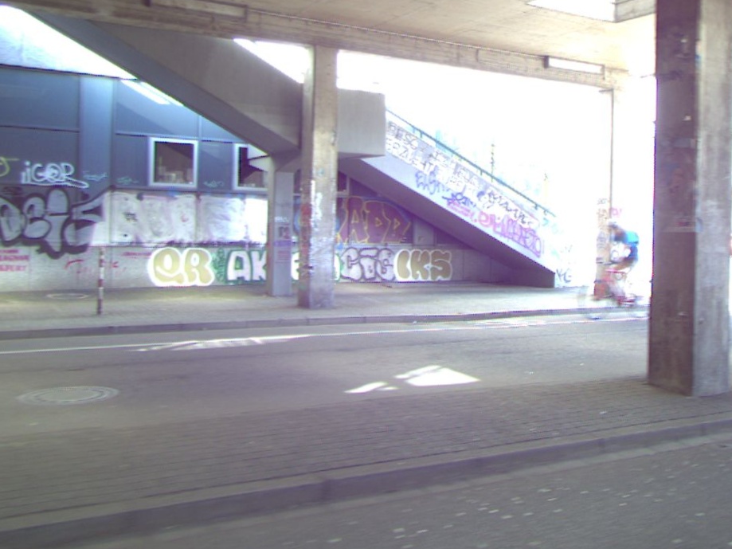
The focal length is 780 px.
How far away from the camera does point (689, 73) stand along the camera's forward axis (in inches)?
249

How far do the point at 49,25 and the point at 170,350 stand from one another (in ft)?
28.7

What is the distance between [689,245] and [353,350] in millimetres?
4055

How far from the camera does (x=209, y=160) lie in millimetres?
16508

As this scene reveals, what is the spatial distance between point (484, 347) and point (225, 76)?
22.9 ft

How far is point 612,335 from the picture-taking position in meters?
10.2

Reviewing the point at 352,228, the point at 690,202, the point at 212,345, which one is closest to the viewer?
the point at 690,202

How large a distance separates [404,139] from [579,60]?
13.3 ft

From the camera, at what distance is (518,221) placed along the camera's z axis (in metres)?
18.0

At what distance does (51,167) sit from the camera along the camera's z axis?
1513 cm

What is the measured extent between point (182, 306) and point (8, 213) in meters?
4.66

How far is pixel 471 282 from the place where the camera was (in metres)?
17.5

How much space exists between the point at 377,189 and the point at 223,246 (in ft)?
12.7

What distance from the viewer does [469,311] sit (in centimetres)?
1409

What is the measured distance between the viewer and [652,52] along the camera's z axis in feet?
21.8

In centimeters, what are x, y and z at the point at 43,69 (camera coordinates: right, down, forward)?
(-607, -372, 1491)

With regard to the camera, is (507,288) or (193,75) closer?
(193,75)

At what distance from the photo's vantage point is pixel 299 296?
13918mm

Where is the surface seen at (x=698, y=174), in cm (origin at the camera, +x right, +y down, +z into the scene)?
(278, -80, 640)

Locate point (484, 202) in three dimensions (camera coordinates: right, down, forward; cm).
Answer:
(268, -156, 1750)

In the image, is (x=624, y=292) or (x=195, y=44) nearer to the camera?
(x=195, y=44)

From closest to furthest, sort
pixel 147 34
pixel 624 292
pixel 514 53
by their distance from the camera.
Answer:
1. pixel 147 34
2. pixel 624 292
3. pixel 514 53

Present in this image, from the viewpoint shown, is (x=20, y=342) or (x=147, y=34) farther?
(x=147, y=34)
